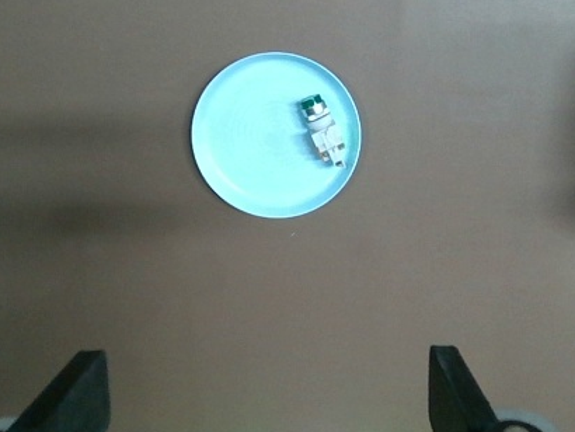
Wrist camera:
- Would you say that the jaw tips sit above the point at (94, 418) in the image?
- Yes
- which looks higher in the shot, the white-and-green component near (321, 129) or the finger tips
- The white-and-green component near (321, 129)
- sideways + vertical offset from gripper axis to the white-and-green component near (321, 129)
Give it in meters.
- Right: 0.026 meters and up: 0.052 meters
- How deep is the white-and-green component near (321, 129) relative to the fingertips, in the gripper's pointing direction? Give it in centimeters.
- 41.7 centimeters
